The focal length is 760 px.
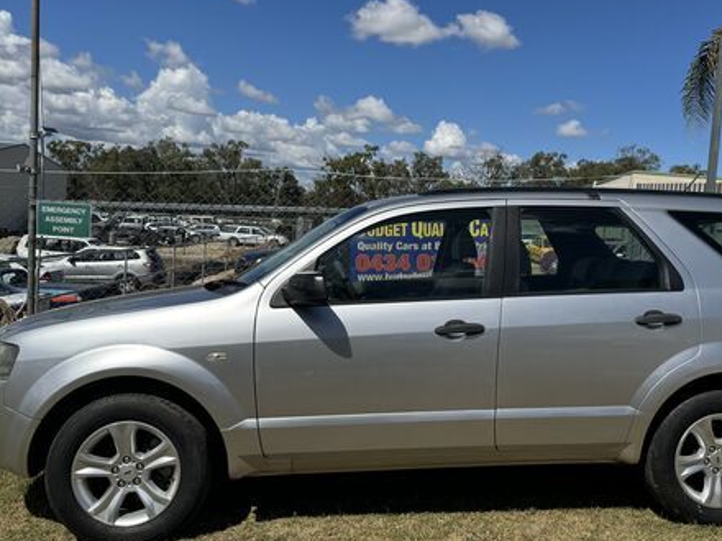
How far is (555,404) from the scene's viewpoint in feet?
13.4

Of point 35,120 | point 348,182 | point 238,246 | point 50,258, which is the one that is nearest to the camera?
point 35,120

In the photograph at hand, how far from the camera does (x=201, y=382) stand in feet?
13.0

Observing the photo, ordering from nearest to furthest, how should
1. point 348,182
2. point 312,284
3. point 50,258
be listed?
point 312,284 < point 348,182 < point 50,258

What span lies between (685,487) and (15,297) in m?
11.1

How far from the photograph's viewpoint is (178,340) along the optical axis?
13.0 feet

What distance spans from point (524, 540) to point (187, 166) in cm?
1584

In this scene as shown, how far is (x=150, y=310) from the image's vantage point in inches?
160

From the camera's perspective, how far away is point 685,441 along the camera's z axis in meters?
4.15

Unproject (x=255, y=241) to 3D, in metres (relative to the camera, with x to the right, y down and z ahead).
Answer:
(-3.76, -1.04, 27.72)

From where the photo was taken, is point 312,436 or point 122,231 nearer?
point 312,436

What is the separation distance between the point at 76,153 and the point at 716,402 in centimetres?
4597

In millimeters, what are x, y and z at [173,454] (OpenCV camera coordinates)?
(-951, 939, 4012)

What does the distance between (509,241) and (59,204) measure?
5554 millimetres

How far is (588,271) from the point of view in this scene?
4199 mm

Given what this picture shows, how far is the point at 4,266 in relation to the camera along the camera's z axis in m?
15.8

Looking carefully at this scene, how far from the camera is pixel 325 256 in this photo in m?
4.13

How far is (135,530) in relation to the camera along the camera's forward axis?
4.01 metres

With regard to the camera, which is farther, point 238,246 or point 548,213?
point 238,246

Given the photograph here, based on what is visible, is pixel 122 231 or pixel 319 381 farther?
pixel 122 231

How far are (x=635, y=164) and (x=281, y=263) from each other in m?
75.5

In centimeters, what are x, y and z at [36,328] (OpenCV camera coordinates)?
(-168, 30, 413)

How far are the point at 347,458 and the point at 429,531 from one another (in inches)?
23.9
